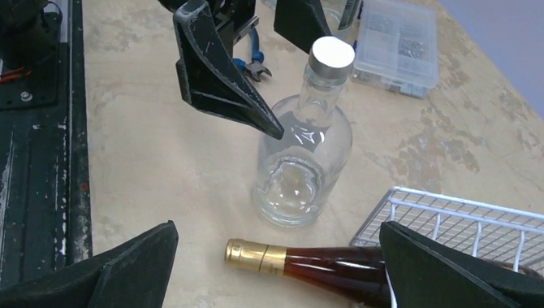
How distant is the point at column 293, row 134 from the point at column 226, row 112, in metres? Format: JSON
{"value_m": 0.064}

Find the distance between the point at column 438, row 87 and the point at column 1, row 28. (in metres) Format: JSON
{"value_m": 0.642}

Is the point at column 224, row 258 in excess of 0.2 m from the lens? Format: JSON
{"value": true}

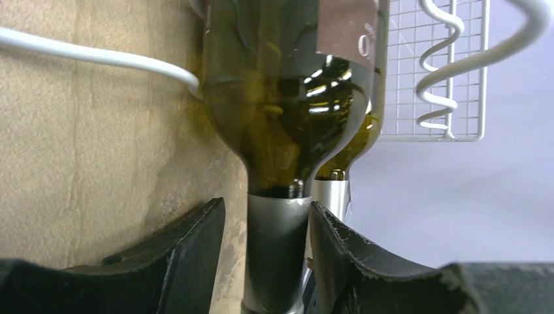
How distant is the point at column 526, row 181 from the point at column 266, row 69, in metres? Format: JSON
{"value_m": 0.462}

Find the distance between the point at column 460, row 183 and the point at column 220, row 236. (in metres) Format: JSON
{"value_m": 0.421}

Is the point at column 21, row 126 in excess of 0.03 m from the lens? Format: JSON
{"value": true}

